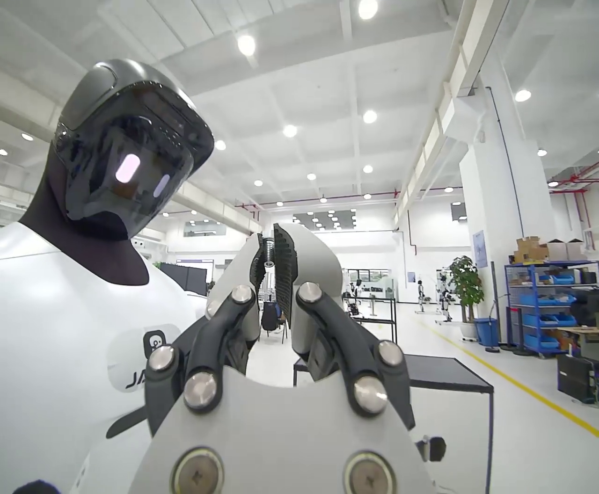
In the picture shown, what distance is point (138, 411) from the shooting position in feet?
0.75

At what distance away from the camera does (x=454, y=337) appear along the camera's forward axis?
452.7cm

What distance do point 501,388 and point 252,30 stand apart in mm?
5799

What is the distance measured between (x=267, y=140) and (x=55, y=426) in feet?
17.68

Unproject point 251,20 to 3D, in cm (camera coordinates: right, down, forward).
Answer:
(-46.4, -309.4, 298.2)

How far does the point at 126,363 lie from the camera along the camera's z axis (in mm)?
216

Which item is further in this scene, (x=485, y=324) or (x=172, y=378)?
(x=485, y=324)

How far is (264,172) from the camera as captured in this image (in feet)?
20.04

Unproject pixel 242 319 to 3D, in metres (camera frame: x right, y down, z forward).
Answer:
(-0.016, 0.029, 0.083)

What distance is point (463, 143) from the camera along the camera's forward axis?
4.62 metres

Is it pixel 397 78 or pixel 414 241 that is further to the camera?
pixel 414 241

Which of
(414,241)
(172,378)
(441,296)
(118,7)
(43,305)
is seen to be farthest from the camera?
(414,241)

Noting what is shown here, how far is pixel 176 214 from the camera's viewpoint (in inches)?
274.26

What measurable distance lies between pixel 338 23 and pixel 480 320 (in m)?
5.63

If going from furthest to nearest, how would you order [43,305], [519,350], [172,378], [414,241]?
[414,241], [519,350], [43,305], [172,378]

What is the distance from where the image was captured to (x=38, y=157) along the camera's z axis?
14.024 ft

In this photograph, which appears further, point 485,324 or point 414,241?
point 414,241

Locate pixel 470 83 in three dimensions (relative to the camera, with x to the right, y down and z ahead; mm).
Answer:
(3084, -2608, 3385)

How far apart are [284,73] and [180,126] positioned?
4.22 meters

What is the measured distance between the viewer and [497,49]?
3287 mm

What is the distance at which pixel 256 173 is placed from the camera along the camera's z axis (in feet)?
20.24

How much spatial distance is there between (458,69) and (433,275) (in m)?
5.00

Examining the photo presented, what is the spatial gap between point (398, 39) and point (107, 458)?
474.3 centimetres
